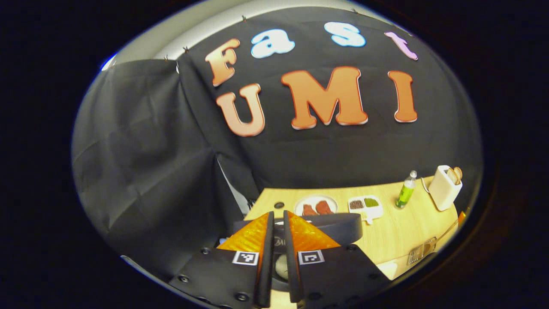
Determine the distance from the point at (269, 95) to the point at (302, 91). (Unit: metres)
approx 0.167m
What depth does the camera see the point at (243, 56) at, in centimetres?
55.4cm from the camera.
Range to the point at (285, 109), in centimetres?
Approximately 62.6cm.
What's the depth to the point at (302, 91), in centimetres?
Its depth is about 54.3cm.
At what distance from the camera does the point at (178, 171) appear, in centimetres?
I'd estimate 66.7cm.
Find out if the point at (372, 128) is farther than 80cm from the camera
No
